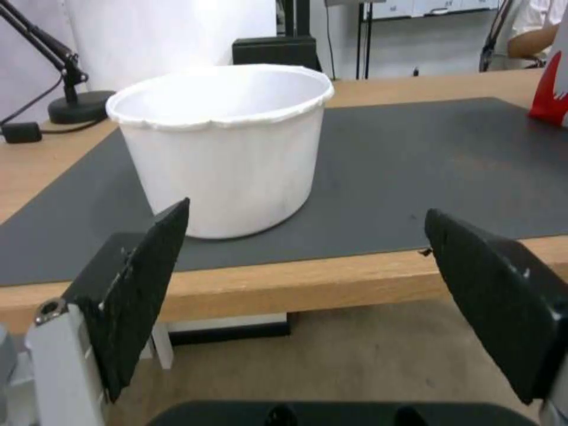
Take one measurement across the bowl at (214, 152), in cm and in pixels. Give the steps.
True span ≈ 17.4 cm
Endpoints: (132, 159), (318, 144)
Apparent span = √((318 − 132)² + (159 − 144)²) = 187 px
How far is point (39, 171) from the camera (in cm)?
41.1
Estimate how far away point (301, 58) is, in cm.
68.0
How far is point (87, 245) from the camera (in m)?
0.28
